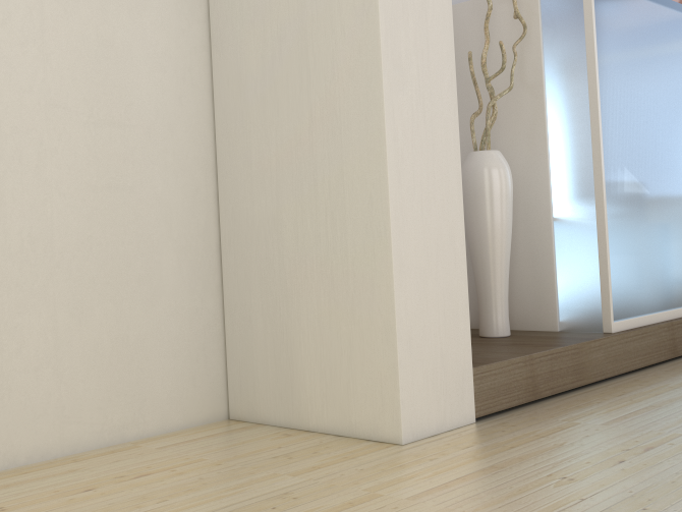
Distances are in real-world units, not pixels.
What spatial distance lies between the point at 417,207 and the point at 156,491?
1.05 meters

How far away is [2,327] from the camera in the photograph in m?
2.39

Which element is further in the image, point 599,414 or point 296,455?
point 599,414

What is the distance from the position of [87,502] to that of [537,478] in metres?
1.02

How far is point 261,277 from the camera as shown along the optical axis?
282 centimetres

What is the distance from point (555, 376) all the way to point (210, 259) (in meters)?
1.22

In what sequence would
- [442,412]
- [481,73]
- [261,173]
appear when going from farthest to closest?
1. [481,73]
2. [261,173]
3. [442,412]

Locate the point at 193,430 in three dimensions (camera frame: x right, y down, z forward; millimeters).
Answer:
(-458, 540, 2808)

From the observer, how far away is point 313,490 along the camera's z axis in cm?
207

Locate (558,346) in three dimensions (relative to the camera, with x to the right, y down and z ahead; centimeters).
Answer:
(75, 31, 315)

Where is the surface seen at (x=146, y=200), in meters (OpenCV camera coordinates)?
(-0.60, -0.17, 2.74)

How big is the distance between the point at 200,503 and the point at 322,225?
94 centimetres

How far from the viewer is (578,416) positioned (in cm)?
276

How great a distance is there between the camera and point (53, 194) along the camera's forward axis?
8.23 ft

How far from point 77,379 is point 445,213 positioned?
1.16m

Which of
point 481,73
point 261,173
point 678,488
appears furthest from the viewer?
point 481,73

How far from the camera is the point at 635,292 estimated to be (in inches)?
144

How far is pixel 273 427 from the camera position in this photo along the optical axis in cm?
280

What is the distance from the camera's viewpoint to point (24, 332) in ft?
7.98

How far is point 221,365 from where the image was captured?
9.67ft

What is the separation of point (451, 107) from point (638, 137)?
135 centimetres

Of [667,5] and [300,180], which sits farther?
[667,5]

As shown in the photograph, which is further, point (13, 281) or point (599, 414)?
point (599, 414)
